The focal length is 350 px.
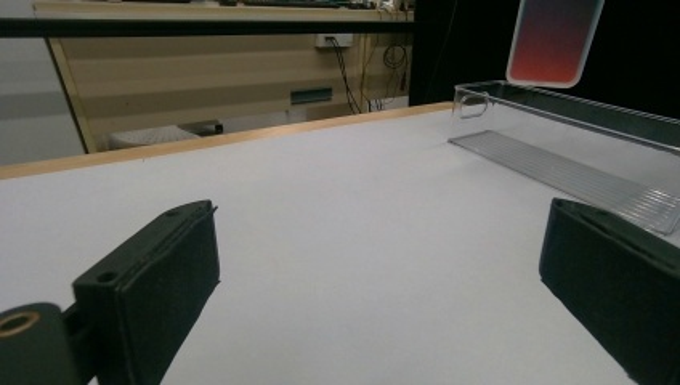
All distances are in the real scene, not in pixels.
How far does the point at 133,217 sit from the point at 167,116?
3.860 ft

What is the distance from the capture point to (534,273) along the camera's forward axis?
244 millimetres

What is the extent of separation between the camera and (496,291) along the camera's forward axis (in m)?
0.227

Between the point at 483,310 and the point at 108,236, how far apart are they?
0.891 ft

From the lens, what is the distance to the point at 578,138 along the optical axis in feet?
1.169

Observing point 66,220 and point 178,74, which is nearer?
point 66,220

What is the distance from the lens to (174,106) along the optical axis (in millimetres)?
1307

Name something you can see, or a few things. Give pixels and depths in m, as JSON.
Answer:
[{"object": "tray", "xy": [560, 161], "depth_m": 0.387}, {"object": "case", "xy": [554, 44], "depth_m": 0.363}]

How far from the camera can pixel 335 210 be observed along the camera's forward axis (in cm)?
30.9

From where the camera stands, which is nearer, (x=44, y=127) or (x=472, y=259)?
(x=472, y=259)

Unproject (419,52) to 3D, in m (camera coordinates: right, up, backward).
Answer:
(0.332, 0.591, -1.460)

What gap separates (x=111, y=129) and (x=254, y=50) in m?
0.595

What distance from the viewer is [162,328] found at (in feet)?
0.229

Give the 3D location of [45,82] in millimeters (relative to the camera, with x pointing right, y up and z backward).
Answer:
(-913, 341, -1070)

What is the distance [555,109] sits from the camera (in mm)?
418

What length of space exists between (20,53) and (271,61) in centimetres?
77.7

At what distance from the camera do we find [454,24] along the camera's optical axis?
1292 mm

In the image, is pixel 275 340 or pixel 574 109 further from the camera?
pixel 574 109
